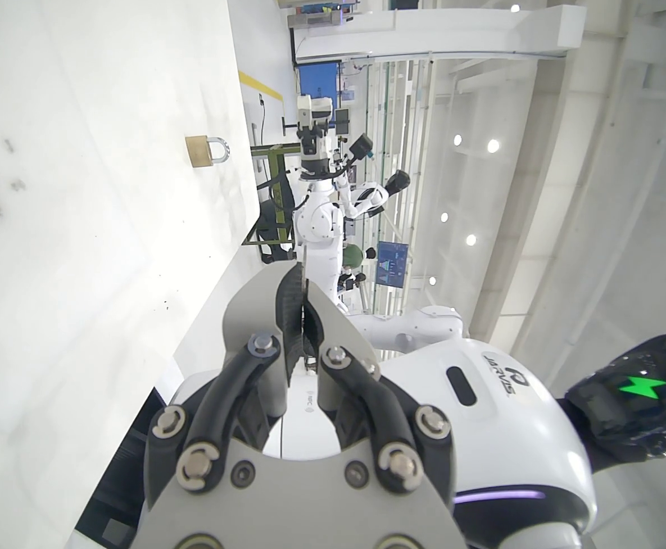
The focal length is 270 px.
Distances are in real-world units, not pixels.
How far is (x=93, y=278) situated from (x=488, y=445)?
0.47 meters

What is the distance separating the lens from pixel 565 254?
12.181 ft

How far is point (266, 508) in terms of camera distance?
4.9cm

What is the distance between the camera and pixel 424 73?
489.9 centimetres

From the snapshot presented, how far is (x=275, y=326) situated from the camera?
96 mm

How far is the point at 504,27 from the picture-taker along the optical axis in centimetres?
350.3

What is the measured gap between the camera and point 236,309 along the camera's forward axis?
10.1cm

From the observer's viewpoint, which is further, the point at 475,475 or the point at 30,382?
the point at 475,475

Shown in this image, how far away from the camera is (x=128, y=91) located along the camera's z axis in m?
0.27

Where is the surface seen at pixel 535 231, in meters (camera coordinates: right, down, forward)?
(2.757, -0.581, 3.818)

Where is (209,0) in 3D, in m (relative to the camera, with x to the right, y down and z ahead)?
(-0.227, -0.516, 0.465)

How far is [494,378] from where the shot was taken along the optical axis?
38.0cm

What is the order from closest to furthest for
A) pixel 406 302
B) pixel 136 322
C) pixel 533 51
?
pixel 136 322 → pixel 533 51 → pixel 406 302

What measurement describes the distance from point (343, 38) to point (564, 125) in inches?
133.40

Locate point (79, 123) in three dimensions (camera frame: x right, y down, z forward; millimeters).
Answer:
(-220, -133, 206)

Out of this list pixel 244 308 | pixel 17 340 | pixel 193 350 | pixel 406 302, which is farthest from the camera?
pixel 406 302

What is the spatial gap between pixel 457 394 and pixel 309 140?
494mm

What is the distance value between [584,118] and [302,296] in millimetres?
4455

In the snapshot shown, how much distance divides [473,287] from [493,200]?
1.59m

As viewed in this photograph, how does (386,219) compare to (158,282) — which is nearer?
(158,282)

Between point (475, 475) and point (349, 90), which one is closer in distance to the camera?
point (475, 475)

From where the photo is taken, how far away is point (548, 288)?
13.126ft

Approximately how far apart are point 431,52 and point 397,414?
17.479 feet
